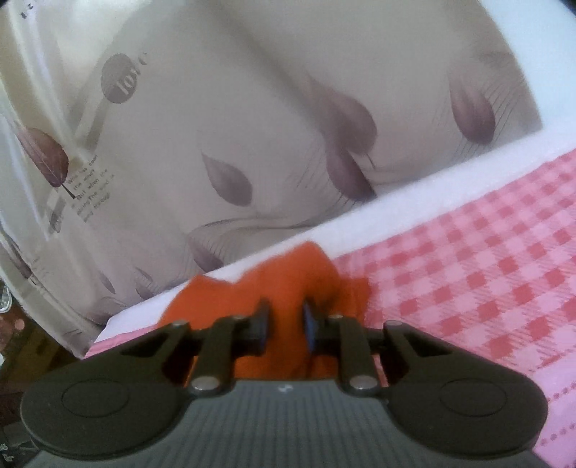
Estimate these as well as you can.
Measured from the camera, the farther of the point at x=274, y=34 and the point at x=407, y=350 is the point at x=274, y=34.
Measured from the camera, the farther of the point at x=411, y=238 and the point at x=99, y=328 is the point at x=99, y=328.
Measured from the camera, the farther of the point at x=222, y=216 and the point at x=266, y=165 is the point at x=222, y=216.
From the viewpoint of this photo, the point at x=147, y=299 is 55.4 centimetres away.
